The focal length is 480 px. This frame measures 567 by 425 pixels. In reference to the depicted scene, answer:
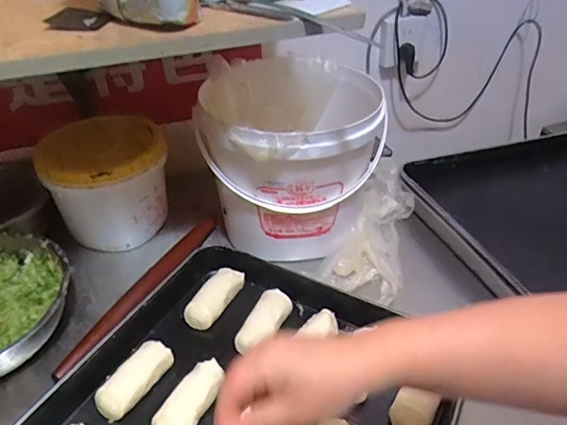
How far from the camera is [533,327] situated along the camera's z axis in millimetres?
336

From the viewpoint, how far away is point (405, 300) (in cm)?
74.0

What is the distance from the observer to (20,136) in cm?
83.0

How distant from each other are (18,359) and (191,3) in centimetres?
45.7

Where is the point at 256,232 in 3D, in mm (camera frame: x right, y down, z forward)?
(-41, 30, 730)

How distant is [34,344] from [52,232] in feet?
0.753

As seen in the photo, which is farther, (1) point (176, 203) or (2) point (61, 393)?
(1) point (176, 203)

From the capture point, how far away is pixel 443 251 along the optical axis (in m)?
0.777

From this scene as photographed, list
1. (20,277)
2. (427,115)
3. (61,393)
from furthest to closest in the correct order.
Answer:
(427,115)
(20,277)
(61,393)

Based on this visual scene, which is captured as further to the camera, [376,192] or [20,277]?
[376,192]

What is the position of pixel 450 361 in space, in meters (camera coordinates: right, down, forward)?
(0.117, 0.105, 0.335)

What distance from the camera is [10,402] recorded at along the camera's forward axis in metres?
0.573

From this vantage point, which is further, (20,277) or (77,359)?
(20,277)

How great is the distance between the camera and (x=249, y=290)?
696mm

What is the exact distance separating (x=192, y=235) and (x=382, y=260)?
0.997ft

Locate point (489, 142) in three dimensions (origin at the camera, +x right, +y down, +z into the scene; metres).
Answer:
(0.649, -0.219, 1.500)

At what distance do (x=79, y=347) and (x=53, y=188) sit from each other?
0.782 feet

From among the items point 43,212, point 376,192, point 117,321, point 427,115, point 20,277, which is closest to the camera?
point 117,321

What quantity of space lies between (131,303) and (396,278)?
37.9 cm

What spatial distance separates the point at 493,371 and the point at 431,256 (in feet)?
1.492

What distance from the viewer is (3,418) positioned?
55.9 cm

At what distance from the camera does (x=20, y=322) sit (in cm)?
62.4

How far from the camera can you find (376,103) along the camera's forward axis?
0.755 meters
